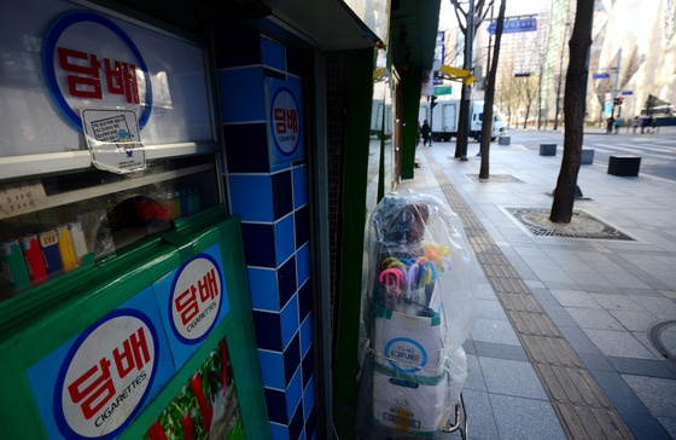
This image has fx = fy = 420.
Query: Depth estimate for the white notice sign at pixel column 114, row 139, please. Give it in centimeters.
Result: I'd say 95.0 cm.
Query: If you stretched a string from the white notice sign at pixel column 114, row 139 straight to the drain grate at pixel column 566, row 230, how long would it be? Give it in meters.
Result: Estimated: 3.992 m.
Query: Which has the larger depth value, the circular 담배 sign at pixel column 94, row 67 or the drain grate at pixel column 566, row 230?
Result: Farther: the drain grate
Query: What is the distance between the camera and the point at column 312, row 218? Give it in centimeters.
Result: Close to 144.6 cm.
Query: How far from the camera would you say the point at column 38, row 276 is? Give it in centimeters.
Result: About 87.8 cm.
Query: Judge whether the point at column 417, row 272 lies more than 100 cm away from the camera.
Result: Yes
